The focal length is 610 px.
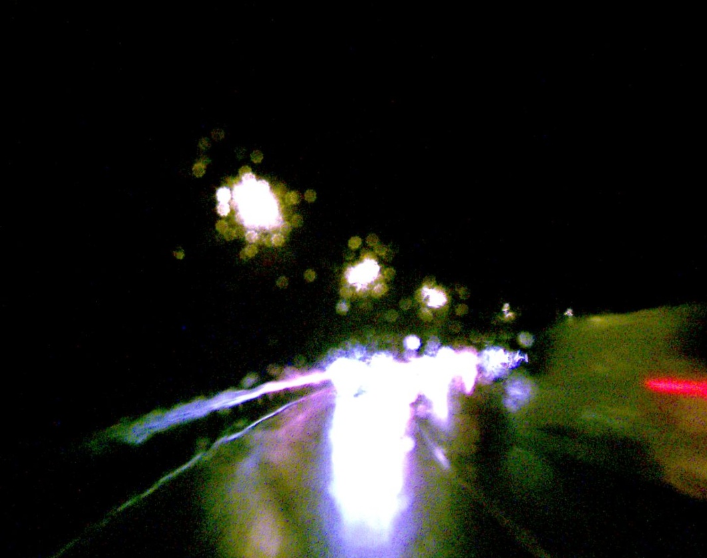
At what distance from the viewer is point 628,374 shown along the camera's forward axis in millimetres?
5767

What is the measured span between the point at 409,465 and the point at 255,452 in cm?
309

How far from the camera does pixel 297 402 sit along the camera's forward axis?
21737mm

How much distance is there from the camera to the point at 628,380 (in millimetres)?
5745

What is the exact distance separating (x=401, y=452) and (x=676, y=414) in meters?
5.96

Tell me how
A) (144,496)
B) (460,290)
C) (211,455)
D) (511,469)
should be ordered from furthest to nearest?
(211,455), (511,469), (144,496), (460,290)

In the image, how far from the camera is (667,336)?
5330 millimetres

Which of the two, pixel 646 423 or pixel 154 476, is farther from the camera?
pixel 154 476

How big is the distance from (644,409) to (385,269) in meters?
4.34

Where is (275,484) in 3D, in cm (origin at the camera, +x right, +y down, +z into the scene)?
(-104, 272, 776)

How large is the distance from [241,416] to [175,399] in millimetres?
8762

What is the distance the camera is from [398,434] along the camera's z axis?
41.6ft

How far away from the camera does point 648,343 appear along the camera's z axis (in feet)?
18.3

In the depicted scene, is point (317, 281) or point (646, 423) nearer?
point (646, 423)

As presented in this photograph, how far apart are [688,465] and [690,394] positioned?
0.54 meters

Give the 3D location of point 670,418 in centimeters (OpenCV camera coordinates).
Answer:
(256, 114, 504)

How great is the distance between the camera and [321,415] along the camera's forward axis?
56.0 feet

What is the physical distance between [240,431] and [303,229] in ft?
31.1

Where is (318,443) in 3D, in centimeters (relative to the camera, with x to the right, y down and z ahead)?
(-69, 320, 1151)

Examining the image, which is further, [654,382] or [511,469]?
[511,469]

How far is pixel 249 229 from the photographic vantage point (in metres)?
20.5

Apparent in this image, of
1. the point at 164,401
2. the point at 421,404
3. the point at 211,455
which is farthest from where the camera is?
the point at 164,401

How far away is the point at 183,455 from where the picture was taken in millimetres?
9953
